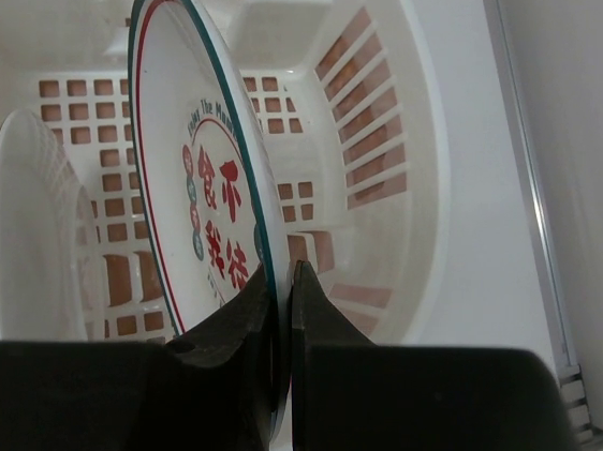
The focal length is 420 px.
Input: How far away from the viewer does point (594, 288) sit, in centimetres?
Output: 50
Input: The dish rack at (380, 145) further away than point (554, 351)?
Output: no
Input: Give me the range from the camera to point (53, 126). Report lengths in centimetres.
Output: 36
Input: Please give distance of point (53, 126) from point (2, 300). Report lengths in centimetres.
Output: 25
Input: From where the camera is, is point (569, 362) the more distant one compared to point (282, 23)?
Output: yes
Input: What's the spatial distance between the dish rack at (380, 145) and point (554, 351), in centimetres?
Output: 35
